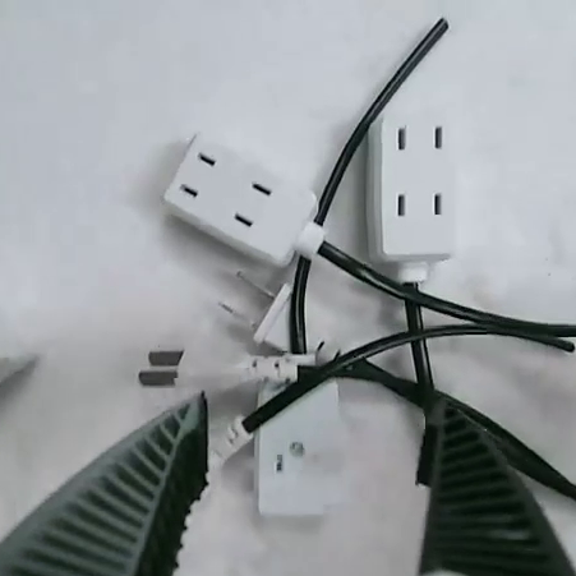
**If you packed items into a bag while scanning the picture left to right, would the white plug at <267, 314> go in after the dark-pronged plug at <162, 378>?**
yes

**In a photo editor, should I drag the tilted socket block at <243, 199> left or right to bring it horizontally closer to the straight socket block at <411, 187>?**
right

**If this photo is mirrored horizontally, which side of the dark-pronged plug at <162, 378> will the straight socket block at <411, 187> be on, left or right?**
left

